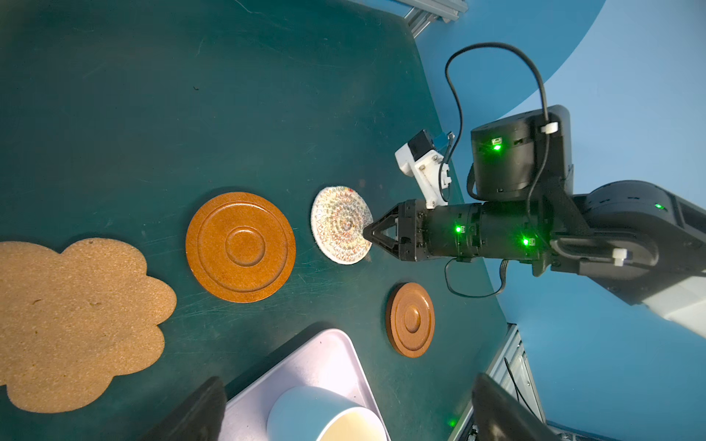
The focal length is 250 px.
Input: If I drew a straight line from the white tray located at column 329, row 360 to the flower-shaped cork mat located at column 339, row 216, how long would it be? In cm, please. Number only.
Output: 17.0
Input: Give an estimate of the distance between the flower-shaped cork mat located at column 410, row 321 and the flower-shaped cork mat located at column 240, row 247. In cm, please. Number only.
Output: 27.8
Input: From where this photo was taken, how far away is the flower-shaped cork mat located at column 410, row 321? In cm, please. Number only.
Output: 39.7
